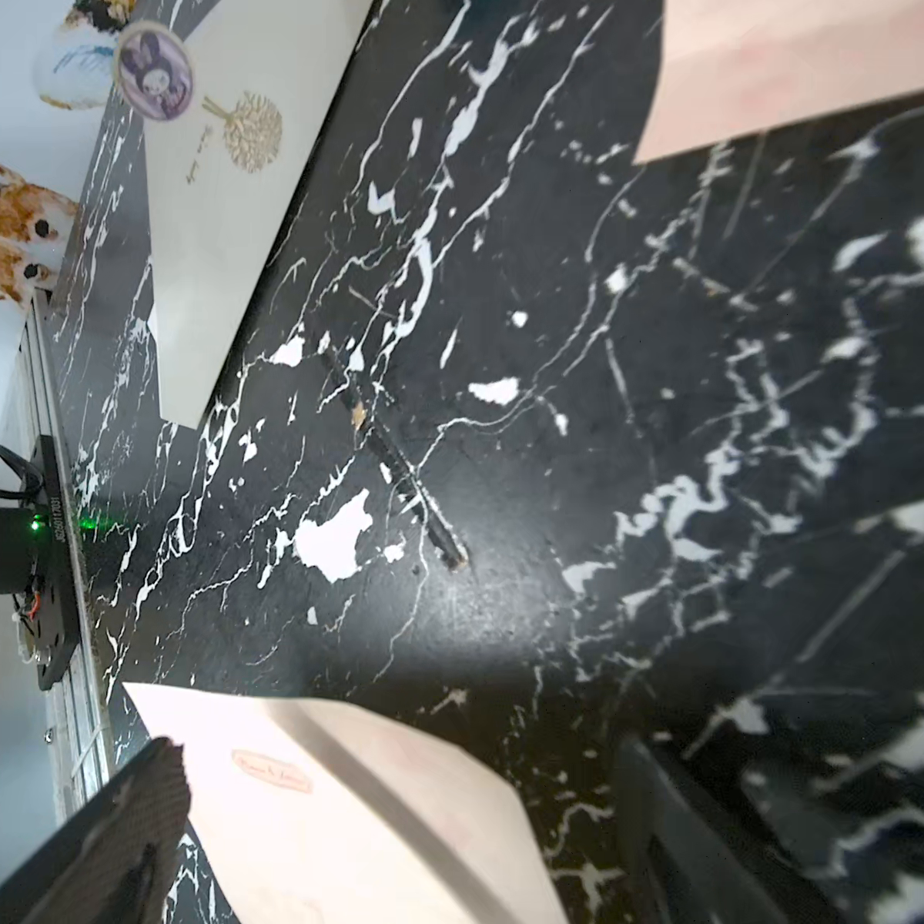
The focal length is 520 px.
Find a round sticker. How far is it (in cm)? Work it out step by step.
Pixel: (155, 71)
Edge pixels: (115, 70), (192, 70)
Apparent span = 192 - 115 = 77 px
Actual span ≈ 2.5 cm
Depth = focal length × actual span / apparent span = 520 × 2.5 / 77 = 16.9 cm
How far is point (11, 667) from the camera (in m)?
0.48
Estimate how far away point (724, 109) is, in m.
0.10
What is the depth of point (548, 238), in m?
0.13
